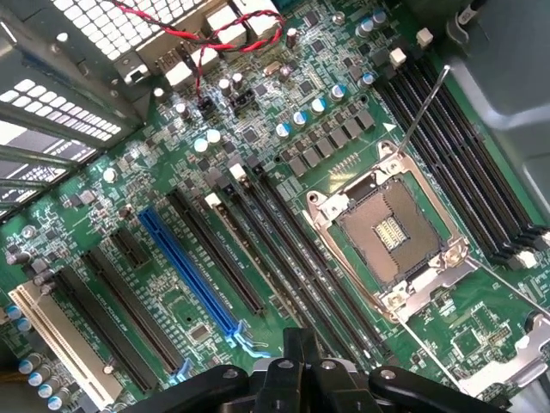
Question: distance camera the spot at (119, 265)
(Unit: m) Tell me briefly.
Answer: The z-distance from the camera to the spot at (119, 265) is 0.207 metres.

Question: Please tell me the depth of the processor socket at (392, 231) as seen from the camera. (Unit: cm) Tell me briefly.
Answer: Relative to the camera, the processor socket at (392, 231) sits at a depth of 21.8 centimetres.

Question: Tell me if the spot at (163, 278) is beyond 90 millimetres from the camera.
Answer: yep

